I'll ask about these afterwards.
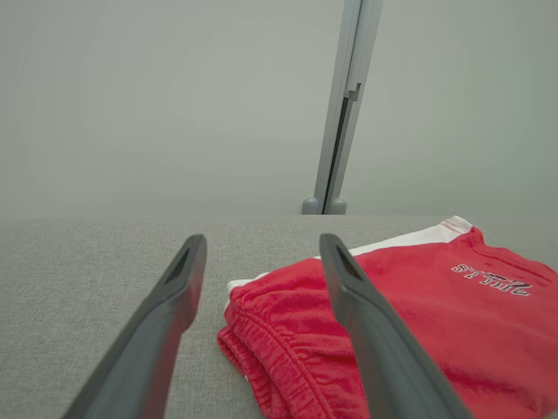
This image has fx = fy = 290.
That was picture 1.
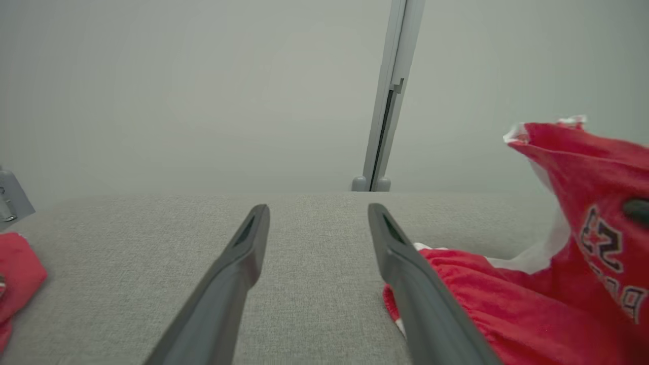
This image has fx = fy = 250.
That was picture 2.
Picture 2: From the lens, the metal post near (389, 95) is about 24.6 inches away.
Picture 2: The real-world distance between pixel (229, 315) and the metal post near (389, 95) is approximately 25.6 inches.
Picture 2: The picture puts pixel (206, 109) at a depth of 23.2 inches.
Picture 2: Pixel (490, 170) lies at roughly 29.2 inches from the camera.
